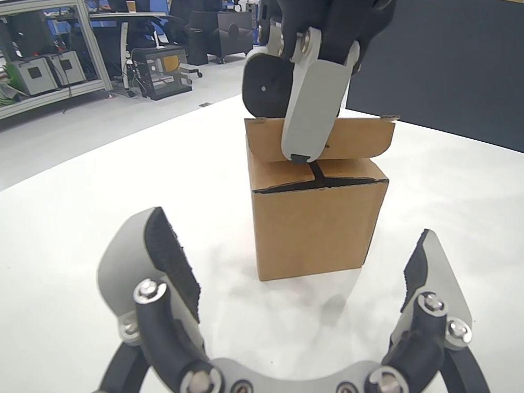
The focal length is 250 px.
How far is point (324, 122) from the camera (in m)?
0.110
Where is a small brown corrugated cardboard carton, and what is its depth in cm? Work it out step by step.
Position in the image: (315, 213)
Edges: (251, 199), (383, 198)
Size in pixels = sqrt((383 - 251)^2 + (199 - 198)^2) = 132 px
Actual size ≈ 8.0 cm
Distance = focal length * actual size / size in pixels = 250 * 8.0 / 132 = 15.2 cm
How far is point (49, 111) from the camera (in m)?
2.310
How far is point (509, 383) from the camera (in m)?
0.136
